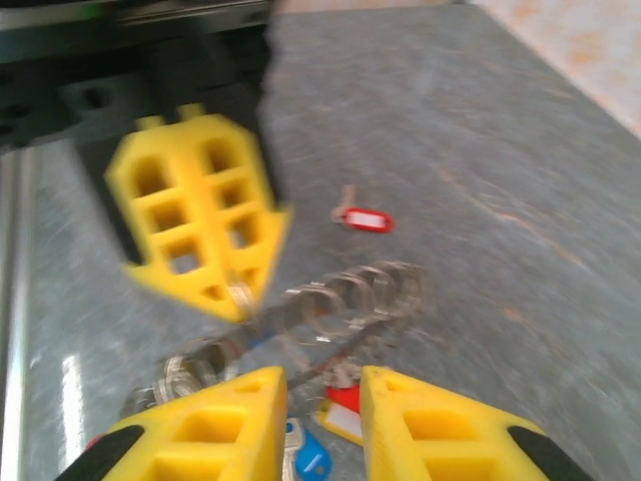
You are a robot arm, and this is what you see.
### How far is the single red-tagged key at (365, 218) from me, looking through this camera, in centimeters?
About 37.0 centimeters from the camera.

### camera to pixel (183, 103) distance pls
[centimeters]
Estimated at 10.7 centimeters.

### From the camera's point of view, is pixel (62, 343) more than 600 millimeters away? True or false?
False.

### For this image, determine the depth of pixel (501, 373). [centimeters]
30.0 centimeters or so.

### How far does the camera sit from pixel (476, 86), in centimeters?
54.3 centimeters, roughly.

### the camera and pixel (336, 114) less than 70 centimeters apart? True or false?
True.

